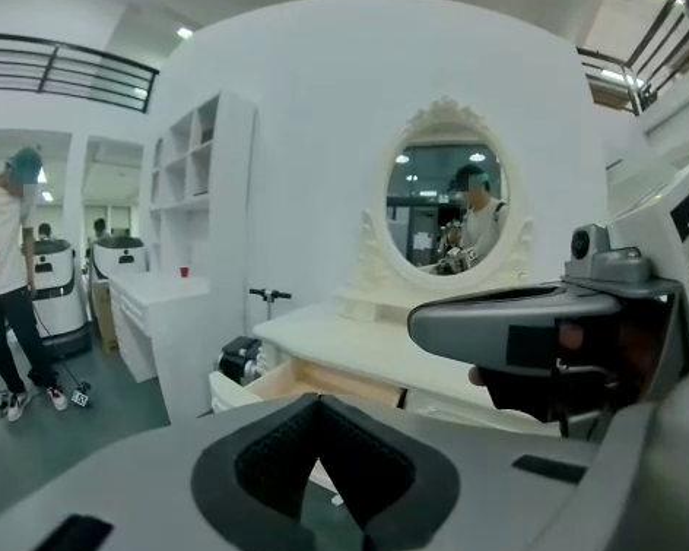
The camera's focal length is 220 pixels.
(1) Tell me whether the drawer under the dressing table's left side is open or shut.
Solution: The drawer is open.
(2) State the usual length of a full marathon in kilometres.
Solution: About 42.2 kilometres.
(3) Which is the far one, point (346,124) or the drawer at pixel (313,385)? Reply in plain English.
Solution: Point (346,124), I'd say.
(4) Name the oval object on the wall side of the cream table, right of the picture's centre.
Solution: It is a mirror in an ornate cream frame.
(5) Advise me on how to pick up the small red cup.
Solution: Grip its sides gently and keep it upright.
